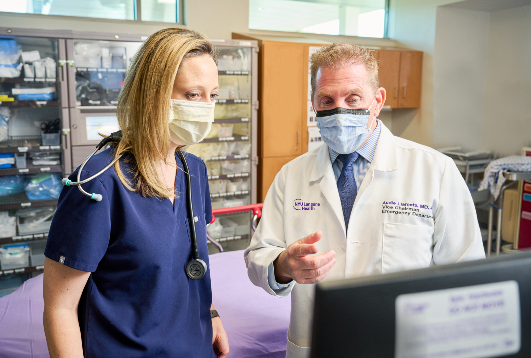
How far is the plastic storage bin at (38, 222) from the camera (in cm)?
377.1
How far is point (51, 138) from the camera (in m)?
3.660
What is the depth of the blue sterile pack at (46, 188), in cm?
374.2
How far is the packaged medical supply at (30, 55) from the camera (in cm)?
348.0
